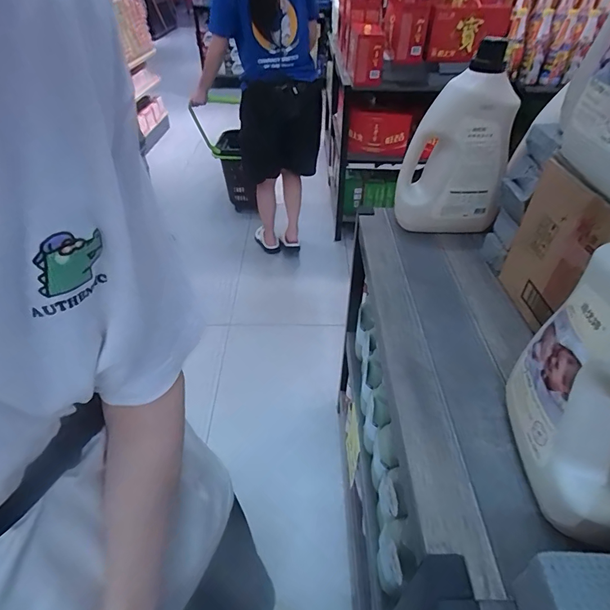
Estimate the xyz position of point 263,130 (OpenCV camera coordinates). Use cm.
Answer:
(-17.5, -72.7, 165.5)

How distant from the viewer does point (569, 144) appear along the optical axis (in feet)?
1.890

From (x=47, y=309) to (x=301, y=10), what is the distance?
165.7 cm

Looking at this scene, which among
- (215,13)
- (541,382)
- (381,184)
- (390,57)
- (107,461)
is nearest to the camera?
(107,461)

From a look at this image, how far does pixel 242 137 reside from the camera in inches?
68.04

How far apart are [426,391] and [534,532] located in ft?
0.657

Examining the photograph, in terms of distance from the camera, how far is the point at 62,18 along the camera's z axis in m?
0.188

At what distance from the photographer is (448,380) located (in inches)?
23.37

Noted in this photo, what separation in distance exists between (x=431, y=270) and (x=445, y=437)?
370 millimetres

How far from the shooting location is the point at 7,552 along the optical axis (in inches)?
11.27

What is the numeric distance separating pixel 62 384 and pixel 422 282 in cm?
65.1

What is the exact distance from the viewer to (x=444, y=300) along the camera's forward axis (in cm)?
73.8

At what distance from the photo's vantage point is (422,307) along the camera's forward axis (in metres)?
0.722

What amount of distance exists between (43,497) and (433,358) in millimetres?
508

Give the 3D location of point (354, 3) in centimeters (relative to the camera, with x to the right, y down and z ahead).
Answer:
(22.6, -137.2, 180.7)

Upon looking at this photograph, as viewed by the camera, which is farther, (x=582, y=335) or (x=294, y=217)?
(x=294, y=217)

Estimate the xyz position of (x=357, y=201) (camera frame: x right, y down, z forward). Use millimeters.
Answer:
(272, -543, 2081)

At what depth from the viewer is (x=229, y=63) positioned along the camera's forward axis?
1656 mm

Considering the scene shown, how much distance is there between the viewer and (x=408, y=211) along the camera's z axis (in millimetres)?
880

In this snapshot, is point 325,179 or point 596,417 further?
point 325,179

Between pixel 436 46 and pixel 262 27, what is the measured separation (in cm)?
72.8

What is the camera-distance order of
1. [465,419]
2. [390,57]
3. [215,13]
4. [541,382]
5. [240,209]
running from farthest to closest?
[240,209]
[390,57]
[215,13]
[465,419]
[541,382]

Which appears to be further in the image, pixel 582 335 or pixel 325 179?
pixel 325 179
